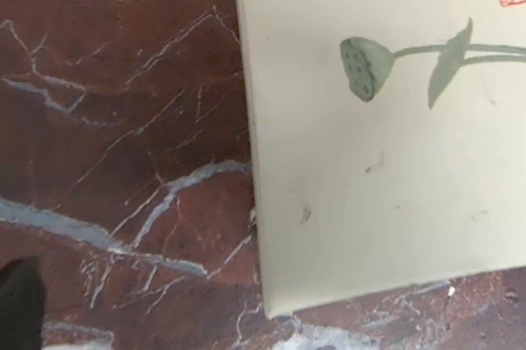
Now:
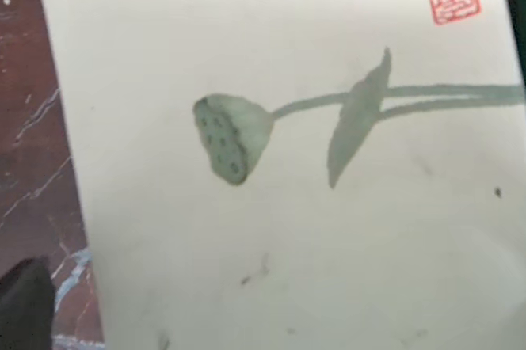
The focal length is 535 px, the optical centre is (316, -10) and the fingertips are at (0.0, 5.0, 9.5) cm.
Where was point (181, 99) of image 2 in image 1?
[332, 38]
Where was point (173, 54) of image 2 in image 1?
[328, 6]
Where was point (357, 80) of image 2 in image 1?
[450, 37]
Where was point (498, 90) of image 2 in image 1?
out of view
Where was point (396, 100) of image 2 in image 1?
[474, 53]
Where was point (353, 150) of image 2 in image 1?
[445, 83]
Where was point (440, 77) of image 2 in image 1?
[503, 41]
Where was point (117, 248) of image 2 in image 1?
[277, 141]
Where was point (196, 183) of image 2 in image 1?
[338, 98]
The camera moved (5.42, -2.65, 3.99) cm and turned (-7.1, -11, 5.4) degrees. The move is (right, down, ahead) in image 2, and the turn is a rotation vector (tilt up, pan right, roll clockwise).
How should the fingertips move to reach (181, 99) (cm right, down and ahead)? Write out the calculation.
Same point in image 1: (332, 38)
Lens distortion: small
Without the rotation = (332, 38) rotated by (7.1, 11, -5.4) degrees = (438, -35)
Disparity in x = 438 - 181 = 257 px
Pixels from centre = 438 - 316 = 122 px
Depth = (focal length · move right - pixels from centre · move ahead) / disparity = (535 · 5.42 - 122 · 3.99) / 257 = (2899.7 - 486.78) / 257 = 2412.92 / 257 = 9.4 cm
Right of the camera = (x - centre x) · depth / focal length = (181 - 316) · 9.4 / 535 = -2.4 cm
Down from the camera = (y - centre y) · depth / focal length = (99 - (-10)) · 9.4 / 535 = 1.9 cm
Offset = (right, down, depth) - fingertips = (-2.4, 1.9, 9.4) - (0.0, 5.0, 9.5) = (-2.4, -3.1, -0.1) cm
Would closing now pinch that exact spot? no
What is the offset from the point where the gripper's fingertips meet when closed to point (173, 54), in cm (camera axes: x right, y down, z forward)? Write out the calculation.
Same point in image 1: (328, 6)
Lens distortion: small
Without the rotation = (328, 6) rotated by (7.1, 11, -5.4) degrees = (431, -67)
Disparity in x = 431 - 173 = 258 px
Pixels from centre = 431 - 316 = 115 px
Depth = (focal length · move right - pixels from centre · move ahead) / disparity = (535 · 5.42 - 115 · 3.99) / 258 = (2899.7 - 458.85) / 258 = 2440.85 / 258 = 9.5 cm
Right of the camera = (x - centre x) · depth / focal length = (173 - 316) · 9.5 / 535 = -2.5 cm
Down from the camera = (y - centre y) · depth / focal length = (54 - (-10)) · 9.5 / 535 = 1.1 cm
Offset = (right, down, depth) - fingertips = (-2.5, 1.1, 9.5) - (0.0, 5.0, 9.5) = (-2.5, -3.9, 0.0) cm
Would closing now pinch that exact spot? no
